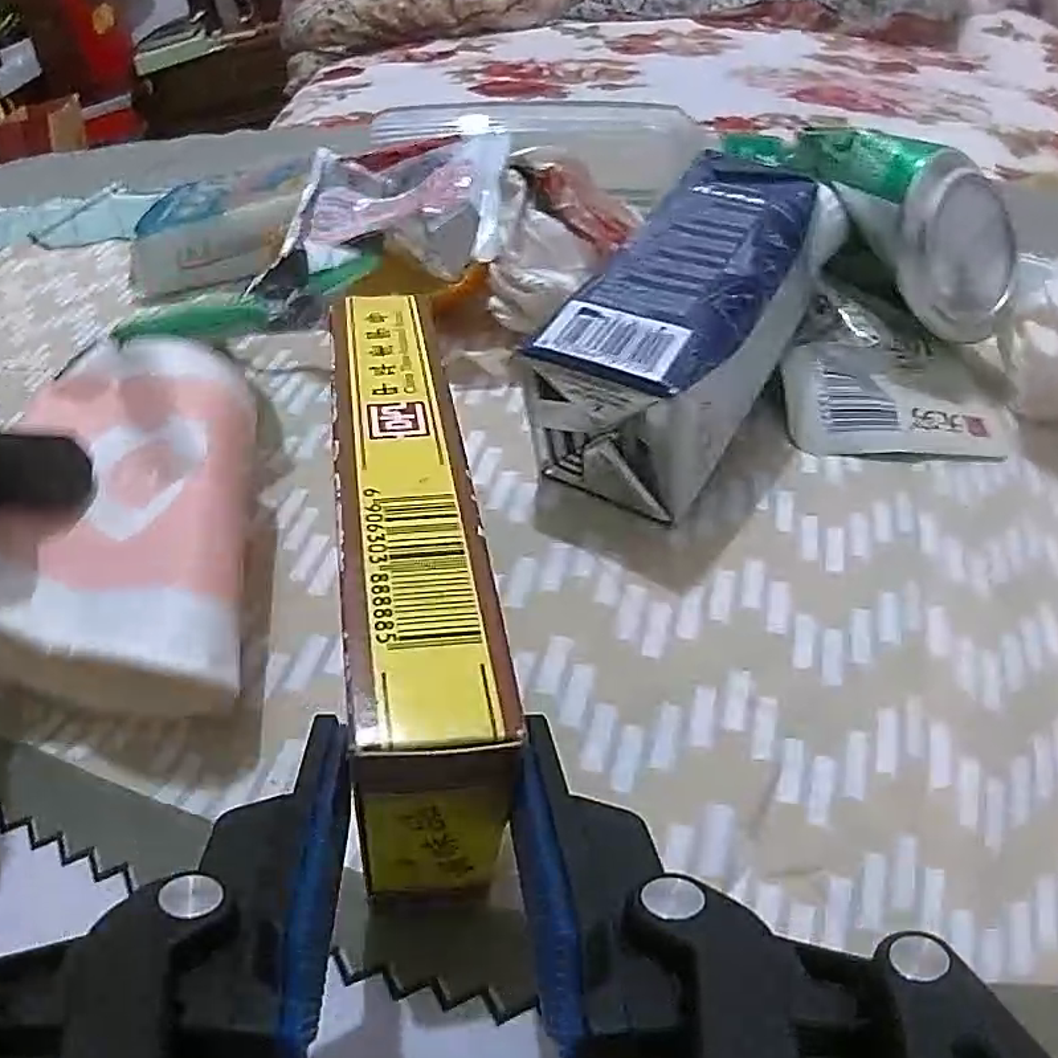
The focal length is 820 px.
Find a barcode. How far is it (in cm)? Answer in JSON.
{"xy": [421, 589], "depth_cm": 12.2}
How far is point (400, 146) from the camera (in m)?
0.310
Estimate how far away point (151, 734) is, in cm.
18.2
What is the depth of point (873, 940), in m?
0.125
